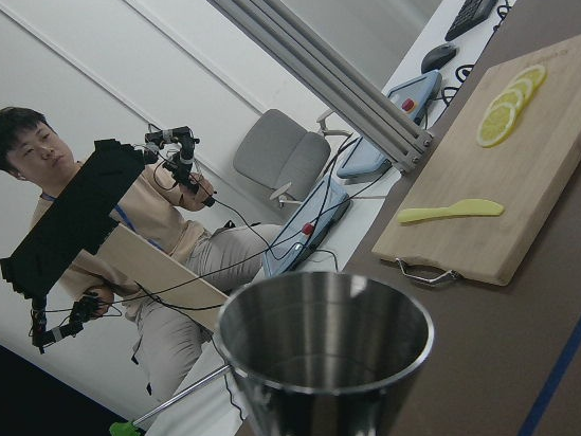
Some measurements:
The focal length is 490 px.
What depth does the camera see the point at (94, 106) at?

2.40m

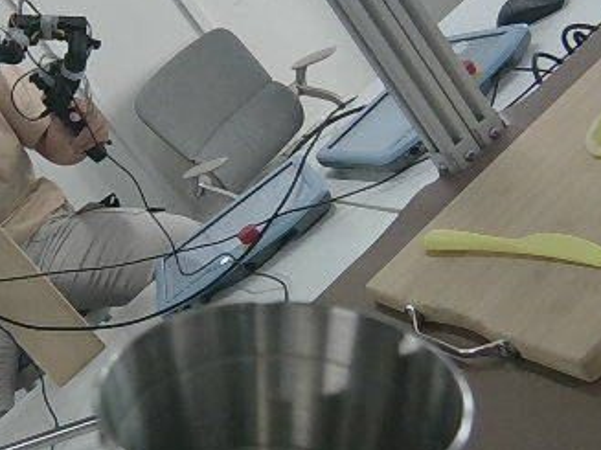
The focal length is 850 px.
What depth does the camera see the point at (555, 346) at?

0.50m

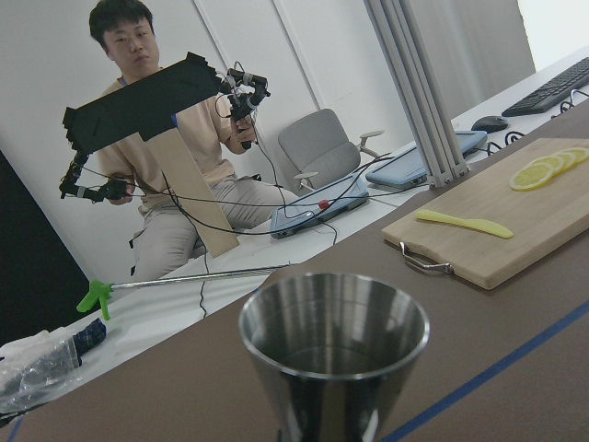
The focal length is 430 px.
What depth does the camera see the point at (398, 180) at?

1.14m

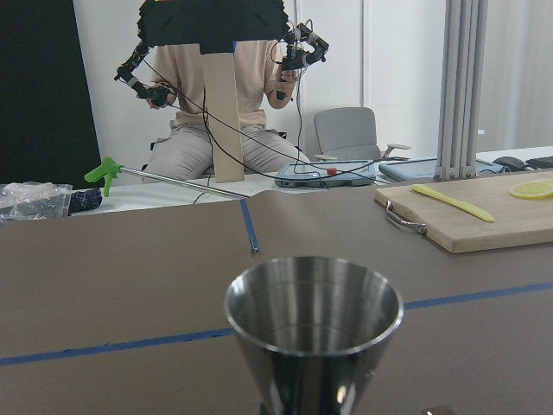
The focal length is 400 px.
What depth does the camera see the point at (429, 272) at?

0.41m

